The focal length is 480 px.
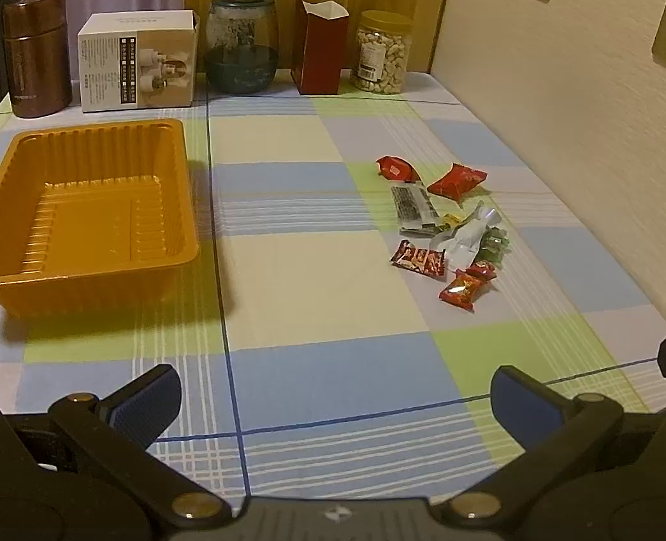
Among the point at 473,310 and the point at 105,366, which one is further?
the point at 473,310

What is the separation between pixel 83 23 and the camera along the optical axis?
1335mm

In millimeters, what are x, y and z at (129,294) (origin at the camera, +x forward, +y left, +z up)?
(370, 168, -21)

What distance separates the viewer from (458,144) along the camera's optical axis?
0.698 meters

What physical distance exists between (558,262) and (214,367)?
39.3 centimetres

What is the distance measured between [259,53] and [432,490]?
0.673 metres

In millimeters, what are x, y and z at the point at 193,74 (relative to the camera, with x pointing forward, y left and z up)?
(668, 216, 300)

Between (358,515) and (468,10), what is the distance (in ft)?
2.972

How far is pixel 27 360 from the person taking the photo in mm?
327

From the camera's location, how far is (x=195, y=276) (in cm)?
42.9

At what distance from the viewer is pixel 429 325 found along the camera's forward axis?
41.6 cm

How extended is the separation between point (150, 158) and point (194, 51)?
0.232m

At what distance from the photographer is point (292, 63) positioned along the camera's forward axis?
0.794 metres

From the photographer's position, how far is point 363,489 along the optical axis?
298 mm

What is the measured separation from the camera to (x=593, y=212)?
56.0 cm

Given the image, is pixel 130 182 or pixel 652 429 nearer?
pixel 652 429

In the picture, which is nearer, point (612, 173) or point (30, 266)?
point (30, 266)

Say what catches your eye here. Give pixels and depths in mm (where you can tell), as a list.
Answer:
- white box (135,61): 619 mm
- empty orange plastic tray (31,257): 414 mm
- brown flask (33,54): 567 mm
- red carton (318,48): 710 mm
- glass jar (243,44)
